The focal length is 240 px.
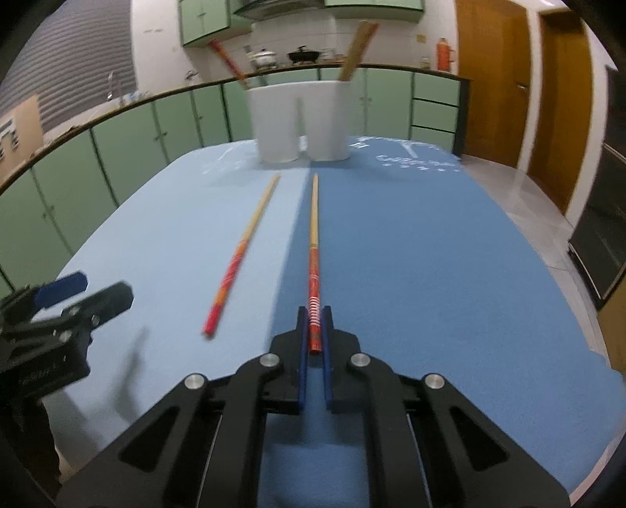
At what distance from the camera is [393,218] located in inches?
8.48

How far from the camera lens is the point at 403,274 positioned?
0.532 ft

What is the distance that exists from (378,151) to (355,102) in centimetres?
161.9

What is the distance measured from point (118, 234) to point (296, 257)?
249 mm

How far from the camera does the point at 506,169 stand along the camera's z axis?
1754 mm

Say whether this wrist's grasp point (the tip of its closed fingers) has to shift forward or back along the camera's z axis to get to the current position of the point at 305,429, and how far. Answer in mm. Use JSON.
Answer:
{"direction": "back", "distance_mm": 38}

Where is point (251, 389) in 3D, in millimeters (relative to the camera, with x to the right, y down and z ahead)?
(-18, 39, 61)

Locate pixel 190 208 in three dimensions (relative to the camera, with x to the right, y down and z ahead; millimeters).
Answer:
(-149, -57, 259)

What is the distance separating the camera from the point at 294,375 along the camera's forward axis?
7.1 centimetres

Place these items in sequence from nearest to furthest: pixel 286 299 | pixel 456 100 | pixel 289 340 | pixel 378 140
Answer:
pixel 289 340 < pixel 286 299 < pixel 378 140 < pixel 456 100

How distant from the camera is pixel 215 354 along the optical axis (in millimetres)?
123

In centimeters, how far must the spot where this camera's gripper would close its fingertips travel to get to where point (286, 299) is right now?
3.1

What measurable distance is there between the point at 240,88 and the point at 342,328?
90.44 inches

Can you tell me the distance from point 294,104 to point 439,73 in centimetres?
176.2

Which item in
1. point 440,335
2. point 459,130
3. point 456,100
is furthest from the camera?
point 459,130

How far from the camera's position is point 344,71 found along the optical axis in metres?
0.241

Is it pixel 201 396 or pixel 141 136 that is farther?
pixel 141 136

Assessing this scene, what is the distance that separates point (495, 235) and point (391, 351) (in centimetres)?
17.4

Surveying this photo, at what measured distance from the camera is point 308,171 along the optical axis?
307 mm

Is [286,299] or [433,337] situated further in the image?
[286,299]

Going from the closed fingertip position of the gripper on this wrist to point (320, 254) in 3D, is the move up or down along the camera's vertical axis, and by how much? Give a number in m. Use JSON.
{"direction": "up", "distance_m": 0.037}

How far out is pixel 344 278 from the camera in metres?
0.163

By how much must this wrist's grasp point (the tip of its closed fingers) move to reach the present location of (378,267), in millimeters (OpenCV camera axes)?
(45, -28, 40)

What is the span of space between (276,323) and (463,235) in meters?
0.180

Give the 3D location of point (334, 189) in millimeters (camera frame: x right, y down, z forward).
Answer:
(24, -75, 263)

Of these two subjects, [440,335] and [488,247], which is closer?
[440,335]

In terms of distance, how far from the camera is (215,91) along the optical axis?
1658mm
